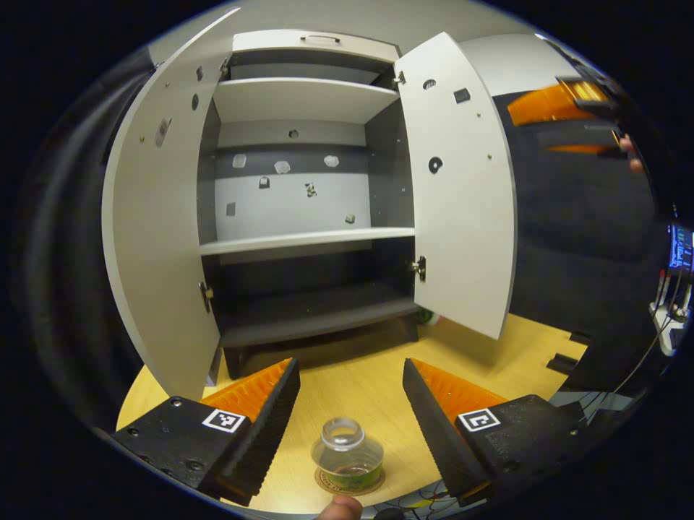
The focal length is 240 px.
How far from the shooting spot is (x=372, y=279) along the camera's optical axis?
2.319 feet

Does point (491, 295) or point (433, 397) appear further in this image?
point (491, 295)

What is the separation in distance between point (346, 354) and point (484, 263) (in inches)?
15.25

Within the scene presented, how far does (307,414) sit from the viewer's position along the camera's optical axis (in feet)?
1.061

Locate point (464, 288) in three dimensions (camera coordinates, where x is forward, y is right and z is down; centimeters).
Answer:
(37.6, 21.2, 5.8)

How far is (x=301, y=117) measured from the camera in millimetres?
584

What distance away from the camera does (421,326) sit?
2.023 ft

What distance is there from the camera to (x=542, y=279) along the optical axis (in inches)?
34.50

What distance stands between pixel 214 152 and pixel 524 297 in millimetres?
1422

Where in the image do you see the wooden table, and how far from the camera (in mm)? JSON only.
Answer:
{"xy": [526, 347], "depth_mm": 421}

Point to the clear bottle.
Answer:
(347, 456)

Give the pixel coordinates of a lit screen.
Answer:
(682, 249)

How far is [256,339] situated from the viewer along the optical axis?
0.395 m

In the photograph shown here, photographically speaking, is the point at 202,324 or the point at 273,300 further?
the point at 273,300

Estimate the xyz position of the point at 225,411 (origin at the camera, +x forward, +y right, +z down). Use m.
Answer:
(0.064, -0.050, 0.069)

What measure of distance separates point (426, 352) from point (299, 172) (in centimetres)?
65.4

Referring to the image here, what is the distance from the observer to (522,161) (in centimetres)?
80.8

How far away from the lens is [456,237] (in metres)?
0.386

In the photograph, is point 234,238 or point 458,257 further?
point 234,238

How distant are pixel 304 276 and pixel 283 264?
71 millimetres

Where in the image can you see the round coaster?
[324, 482]
